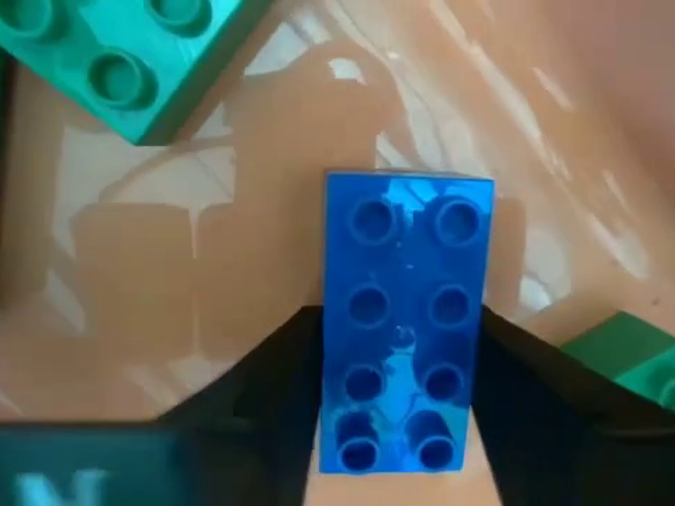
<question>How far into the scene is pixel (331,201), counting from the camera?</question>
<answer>Approximately 85 millimeters</answer>
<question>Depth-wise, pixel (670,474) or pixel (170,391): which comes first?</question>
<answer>Pixel (670,474)</answer>
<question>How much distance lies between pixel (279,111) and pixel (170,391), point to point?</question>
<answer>Approximately 68 millimeters</answer>
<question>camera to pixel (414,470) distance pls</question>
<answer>Approximately 95 millimeters</answer>
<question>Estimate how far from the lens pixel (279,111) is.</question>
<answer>Approximately 94 millimeters</answer>
